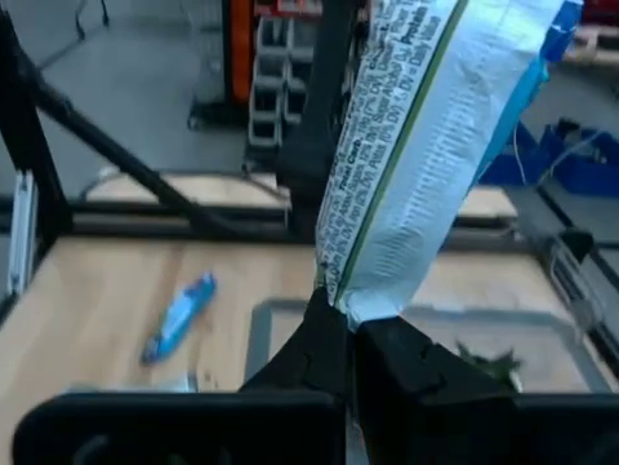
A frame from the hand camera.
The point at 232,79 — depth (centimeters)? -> ~247.3cm
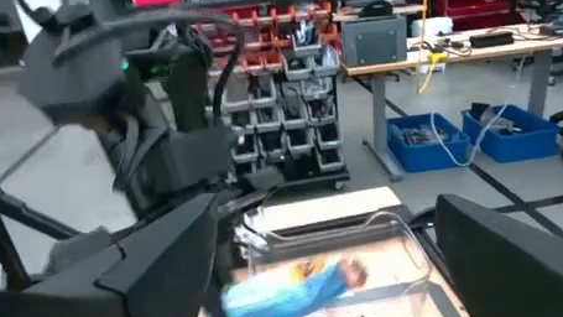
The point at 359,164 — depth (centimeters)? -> ~285.1cm
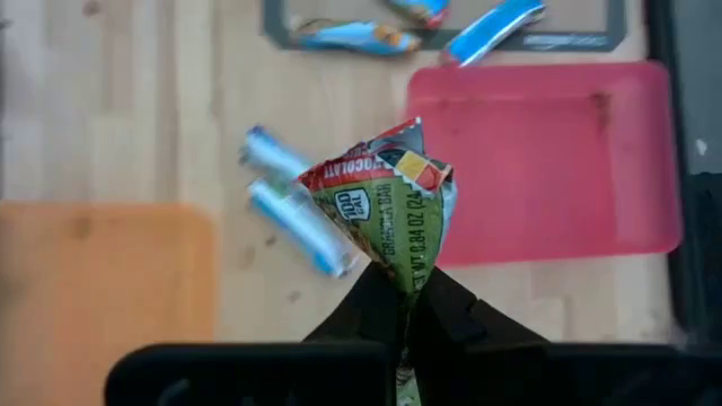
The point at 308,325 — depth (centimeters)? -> ~38.7cm
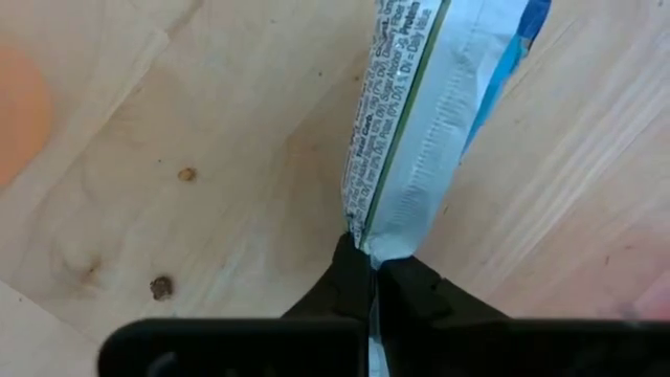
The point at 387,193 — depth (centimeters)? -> ~8.5cm
